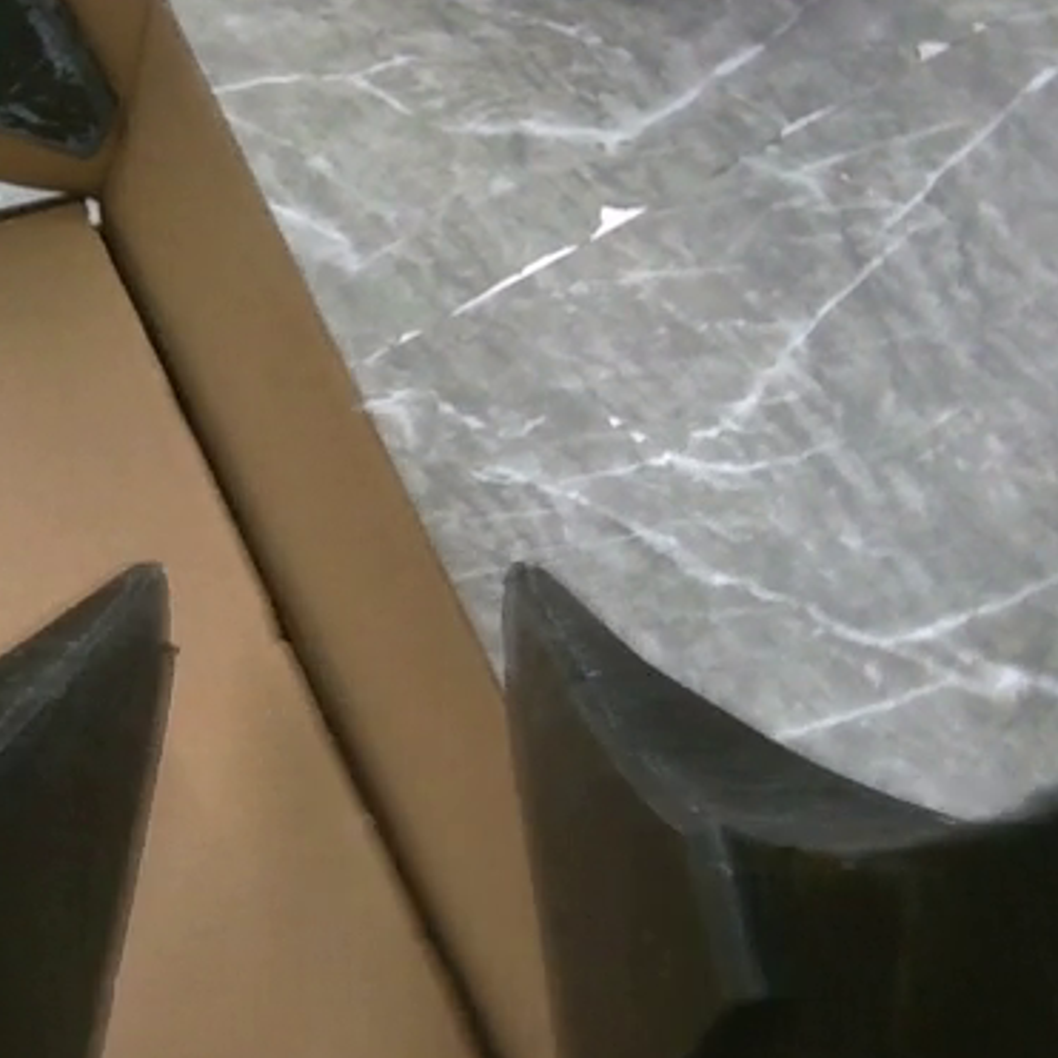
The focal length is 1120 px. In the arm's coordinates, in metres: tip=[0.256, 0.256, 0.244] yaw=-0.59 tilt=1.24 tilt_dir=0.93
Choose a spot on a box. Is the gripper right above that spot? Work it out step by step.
Box: at (81, 386)
Where the gripper would land: (308, 650)
Error right in the image ≈ -0.042 m
Error up in the image ≈ 0.047 m
Image right, in the arm's axes = (cos(yaw), sin(yaw)) = (cos(-0.59), sin(-0.59)) = (0.831, -0.556)
Image up, in the arm's axes = (-sin(yaw), cos(yaw)) = (0.556, 0.831)
Move = error right × image right + error up × image up = -0.042 × (0.831, -0.556) + 0.047 × (0.556, 0.831) = (-0.009, 0.062) m
Goal = tip + move = (0.256, 0.256) + (-0.009, 0.062) = (0.247, 0.318) m
Length of the move = √((-0.009)² + 0.062²) = 0.063 m
Lined up (within 0.02 m)? 0.063 ≥ 0.02, so no
